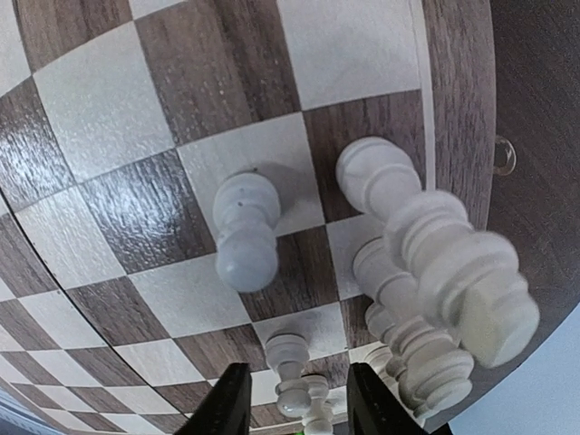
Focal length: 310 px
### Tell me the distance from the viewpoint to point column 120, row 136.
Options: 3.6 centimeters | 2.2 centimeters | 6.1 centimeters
6.1 centimeters

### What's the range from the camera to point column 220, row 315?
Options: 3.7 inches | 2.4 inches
3.7 inches

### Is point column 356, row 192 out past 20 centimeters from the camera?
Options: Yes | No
No

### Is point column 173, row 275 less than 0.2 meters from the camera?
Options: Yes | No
Yes

